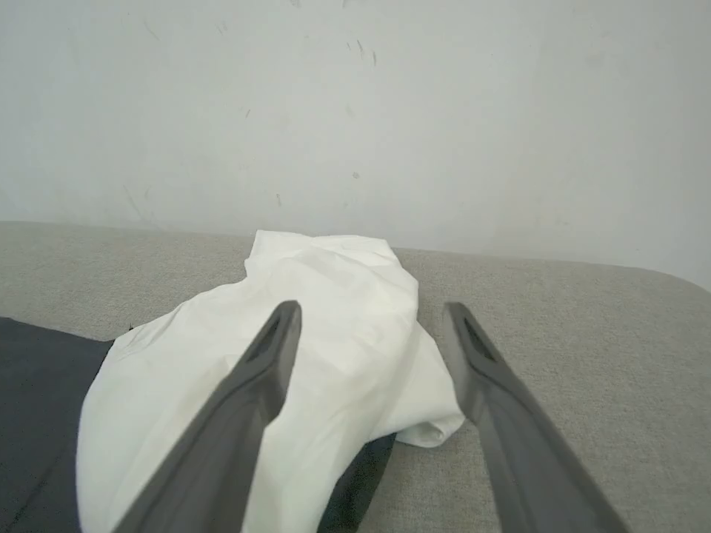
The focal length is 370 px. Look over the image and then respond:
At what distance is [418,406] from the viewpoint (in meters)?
0.198

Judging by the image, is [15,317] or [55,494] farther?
[15,317]

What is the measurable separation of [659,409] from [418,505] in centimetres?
18.5

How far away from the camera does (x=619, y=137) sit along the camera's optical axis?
17.74 inches

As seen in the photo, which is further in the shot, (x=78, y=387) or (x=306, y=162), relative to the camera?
(x=306, y=162)

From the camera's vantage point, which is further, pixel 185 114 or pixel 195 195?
pixel 195 195

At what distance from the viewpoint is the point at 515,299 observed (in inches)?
13.49

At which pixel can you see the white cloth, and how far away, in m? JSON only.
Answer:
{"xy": [315, 326], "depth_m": 0.233}

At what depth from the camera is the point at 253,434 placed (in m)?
0.074

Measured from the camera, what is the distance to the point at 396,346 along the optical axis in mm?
215

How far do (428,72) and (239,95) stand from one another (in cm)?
25.8

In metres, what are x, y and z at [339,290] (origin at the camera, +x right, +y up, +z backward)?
(-0.012, -0.017, -0.262)

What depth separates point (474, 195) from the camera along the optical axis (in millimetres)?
528

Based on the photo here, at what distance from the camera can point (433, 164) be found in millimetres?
514

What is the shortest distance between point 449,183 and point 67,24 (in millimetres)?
574

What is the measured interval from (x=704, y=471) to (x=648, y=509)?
0.182 feet

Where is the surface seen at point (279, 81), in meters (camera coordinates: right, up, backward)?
(-0.102, 0.248, -0.489)

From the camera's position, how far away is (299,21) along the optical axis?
445mm
